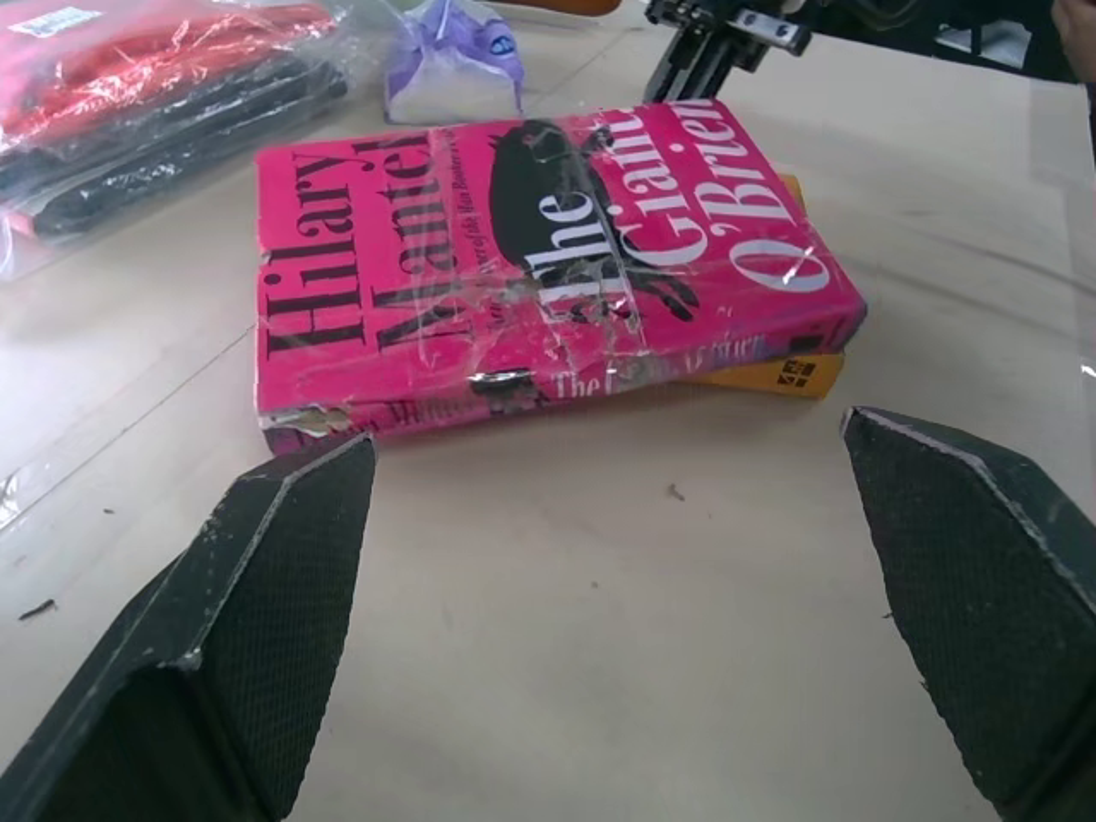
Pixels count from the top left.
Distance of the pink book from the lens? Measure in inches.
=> approx. 8.7 inches
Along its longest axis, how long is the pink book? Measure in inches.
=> approx. 7.5 inches
